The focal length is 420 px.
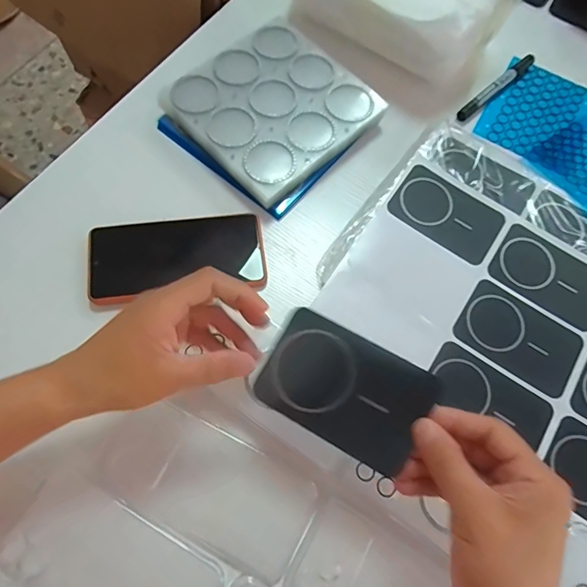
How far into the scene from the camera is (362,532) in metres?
0.324

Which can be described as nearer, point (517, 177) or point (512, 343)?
point (512, 343)

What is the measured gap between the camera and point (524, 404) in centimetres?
37.2

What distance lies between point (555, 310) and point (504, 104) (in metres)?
0.262

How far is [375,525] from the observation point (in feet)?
1.064

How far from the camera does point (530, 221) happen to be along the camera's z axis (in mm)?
435

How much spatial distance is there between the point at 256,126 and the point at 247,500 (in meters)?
0.350

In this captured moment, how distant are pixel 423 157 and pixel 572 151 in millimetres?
184

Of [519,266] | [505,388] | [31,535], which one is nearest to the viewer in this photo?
[31,535]

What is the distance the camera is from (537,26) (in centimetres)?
54.8

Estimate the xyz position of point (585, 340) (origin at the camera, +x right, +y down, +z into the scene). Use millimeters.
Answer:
(270, 43, 392)

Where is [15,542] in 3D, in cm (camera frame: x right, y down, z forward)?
(-20.7, 18.6, 31.4)

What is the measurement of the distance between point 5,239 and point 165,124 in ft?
0.656

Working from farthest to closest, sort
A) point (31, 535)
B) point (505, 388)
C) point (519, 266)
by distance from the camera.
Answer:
point (519, 266)
point (505, 388)
point (31, 535)

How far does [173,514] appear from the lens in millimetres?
325

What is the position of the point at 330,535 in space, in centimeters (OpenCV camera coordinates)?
(2.9, 18.7, 32.6)

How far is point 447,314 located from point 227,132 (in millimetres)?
281

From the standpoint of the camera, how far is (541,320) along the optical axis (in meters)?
0.399

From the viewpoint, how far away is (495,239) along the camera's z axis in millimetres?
424

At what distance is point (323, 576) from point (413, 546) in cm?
7.1

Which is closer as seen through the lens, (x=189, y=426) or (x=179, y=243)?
(x=189, y=426)

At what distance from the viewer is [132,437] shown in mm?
342

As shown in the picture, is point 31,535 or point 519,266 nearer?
point 31,535
